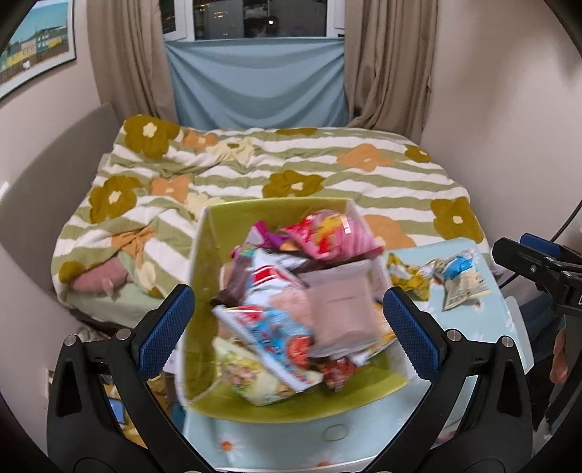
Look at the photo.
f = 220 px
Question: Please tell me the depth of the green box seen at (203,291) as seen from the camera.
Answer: Around 297 millimeters

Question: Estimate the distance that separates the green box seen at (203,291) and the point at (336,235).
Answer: Around 201 millimeters

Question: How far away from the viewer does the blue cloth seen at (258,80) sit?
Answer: Around 1228 millimeters

